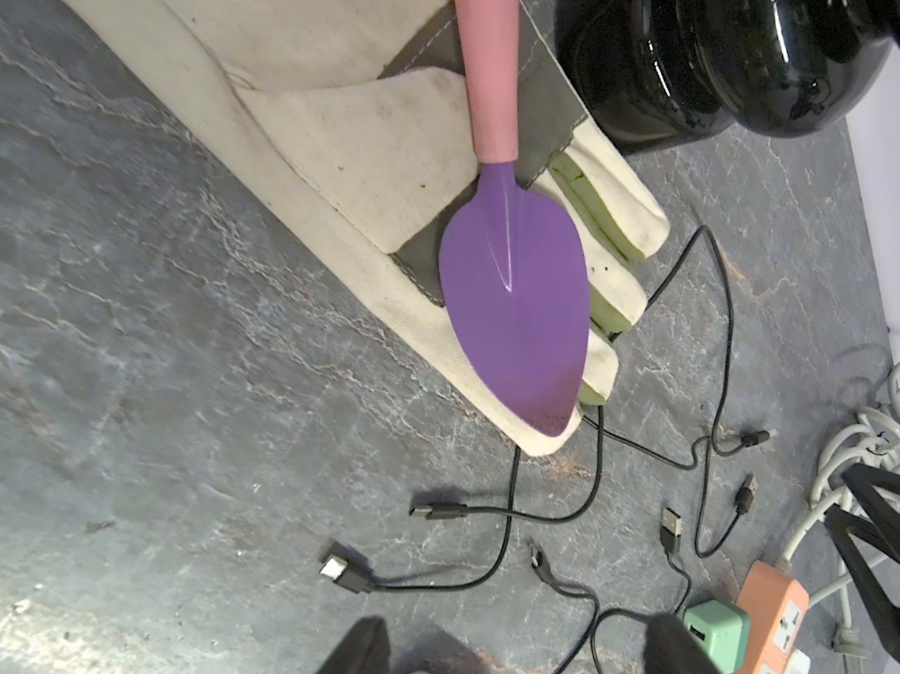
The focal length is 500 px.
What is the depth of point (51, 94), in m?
0.14
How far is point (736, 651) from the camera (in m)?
0.35
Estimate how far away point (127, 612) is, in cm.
16.3
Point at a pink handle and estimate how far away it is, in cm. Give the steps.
Location: (483, 5)
Edge pixels: (462, 45), (517, 43)
Size in pixels = sqrt((517 - 462)**2 + (45 - 43)**2) = 55 px
True size ~ 2.1 cm
Depth = focal length * true size / size in pixels = 500 * 2.1 / 55 = 19.1 cm
